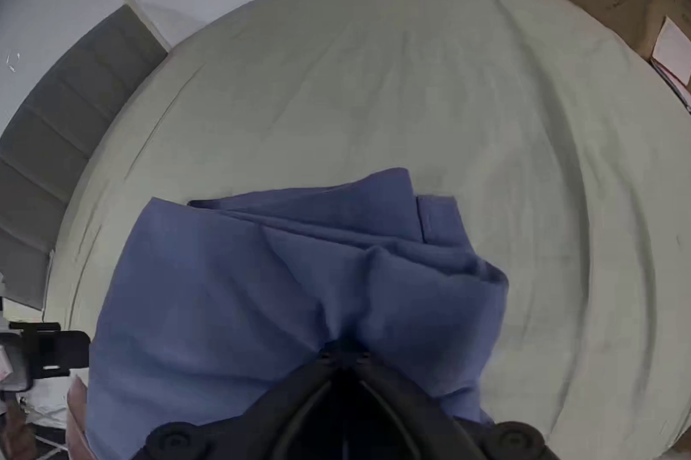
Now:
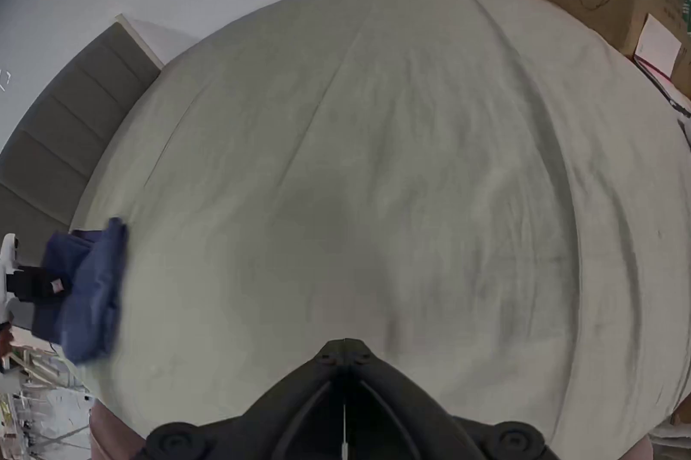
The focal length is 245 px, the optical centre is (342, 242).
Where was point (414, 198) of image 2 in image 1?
[394, 174]
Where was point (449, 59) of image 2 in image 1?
[451, 37]
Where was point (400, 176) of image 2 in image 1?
[381, 150]
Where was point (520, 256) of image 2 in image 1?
[518, 250]
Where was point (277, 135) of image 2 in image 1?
[258, 109]
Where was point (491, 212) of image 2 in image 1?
[486, 195]
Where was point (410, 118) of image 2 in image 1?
[400, 91]
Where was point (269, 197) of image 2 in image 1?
[240, 172]
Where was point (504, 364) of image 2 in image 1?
[489, 382]
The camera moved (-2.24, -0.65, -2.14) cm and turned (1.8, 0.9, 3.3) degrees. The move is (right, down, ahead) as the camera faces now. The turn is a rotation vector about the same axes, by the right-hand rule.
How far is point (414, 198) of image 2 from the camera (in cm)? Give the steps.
In image 1: (394, 174)
Lens distortion: small
Without the rotation = (394, 174) rotated by (-1.8, -0.9, -3.3) degrees = (386, 180)
Disparity in x = 386 - 414 = -28 px
Pixels from centre = 386 - 342 = 44 px
Depth = (focal length · move right - pixels from centre · move ahead) / disparity = (245 · (-2.24) - 44 · (-2.14)) / (-28) = (-548.8 - (-94.16)) / (-28) = -454.64 / (-28) = 16.2 cm
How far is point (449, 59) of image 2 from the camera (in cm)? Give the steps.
In image 1: (451, 37)
Lens distortion: too large to triangulate
Depth by eye ≈ 20.4 cm
